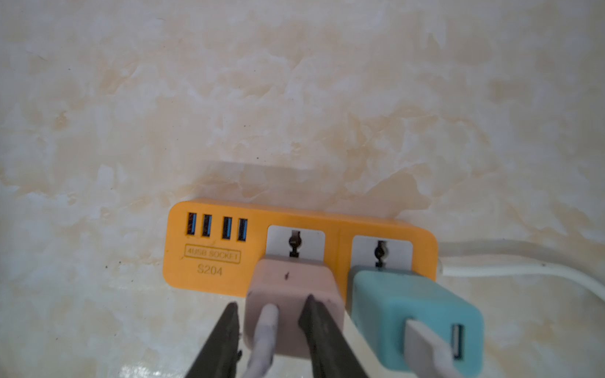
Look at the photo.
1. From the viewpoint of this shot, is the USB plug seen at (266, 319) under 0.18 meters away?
Yep
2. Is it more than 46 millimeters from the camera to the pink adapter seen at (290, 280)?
Yep
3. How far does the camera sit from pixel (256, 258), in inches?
5.5 inches
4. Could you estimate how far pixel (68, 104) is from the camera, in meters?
0.167 meters
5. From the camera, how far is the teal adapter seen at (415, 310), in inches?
4.3 inches
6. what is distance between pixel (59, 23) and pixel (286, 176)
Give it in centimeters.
21.1 centimeters
